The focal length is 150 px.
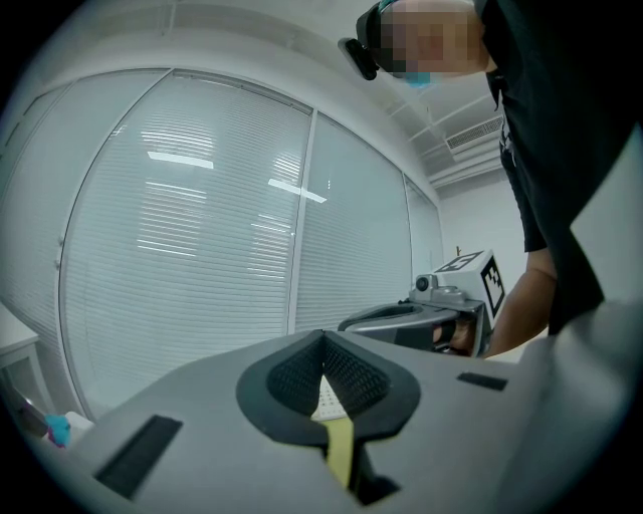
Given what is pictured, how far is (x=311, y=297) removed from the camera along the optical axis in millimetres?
752

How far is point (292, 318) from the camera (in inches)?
26.03

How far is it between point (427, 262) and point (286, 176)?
170.4 cm

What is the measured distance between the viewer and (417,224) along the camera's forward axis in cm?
152.1

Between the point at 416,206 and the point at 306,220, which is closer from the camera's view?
the point at 306,220

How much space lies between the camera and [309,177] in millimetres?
833

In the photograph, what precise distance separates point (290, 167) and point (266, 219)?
35.2 cm

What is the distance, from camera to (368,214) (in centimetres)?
106.4

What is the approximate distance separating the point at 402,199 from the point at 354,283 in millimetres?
1098

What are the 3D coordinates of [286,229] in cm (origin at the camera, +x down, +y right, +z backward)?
(-13.2, -17.3, -72.3)

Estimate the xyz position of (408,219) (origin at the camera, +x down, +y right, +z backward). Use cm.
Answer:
(-38.0, 88.3, -140.9)

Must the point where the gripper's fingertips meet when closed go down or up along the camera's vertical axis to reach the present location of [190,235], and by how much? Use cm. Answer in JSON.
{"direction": "up", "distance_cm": 13.8}

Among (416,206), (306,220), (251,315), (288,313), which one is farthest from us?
(416,206)

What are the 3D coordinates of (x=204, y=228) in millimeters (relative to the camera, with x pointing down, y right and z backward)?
(-115, -484, -527)

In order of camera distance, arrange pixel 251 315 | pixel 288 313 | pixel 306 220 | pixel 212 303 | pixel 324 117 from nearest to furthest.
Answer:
pixel 212 303
pixel 251 315
pixel 288 313
pixel 306 220
pixel 324 117

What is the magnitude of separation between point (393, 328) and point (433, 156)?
10.524 feet

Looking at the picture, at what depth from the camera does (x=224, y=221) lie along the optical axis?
1.884 feet

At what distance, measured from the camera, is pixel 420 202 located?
1.678 m

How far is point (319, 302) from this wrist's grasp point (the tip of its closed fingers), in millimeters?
690

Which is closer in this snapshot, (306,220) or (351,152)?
(306,220)

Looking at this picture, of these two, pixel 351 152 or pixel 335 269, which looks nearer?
pixel 335 269

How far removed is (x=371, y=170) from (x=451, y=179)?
5.721ft

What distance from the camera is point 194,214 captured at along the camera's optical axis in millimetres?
506

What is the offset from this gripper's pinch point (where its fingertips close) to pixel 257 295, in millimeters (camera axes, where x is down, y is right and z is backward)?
(118, -288, -508)

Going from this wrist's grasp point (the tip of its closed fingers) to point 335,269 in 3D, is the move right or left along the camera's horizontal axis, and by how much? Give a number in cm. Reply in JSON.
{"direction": "right", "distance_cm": 6.5}

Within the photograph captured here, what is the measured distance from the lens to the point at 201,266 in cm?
51.0

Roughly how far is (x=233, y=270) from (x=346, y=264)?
60.2 cm
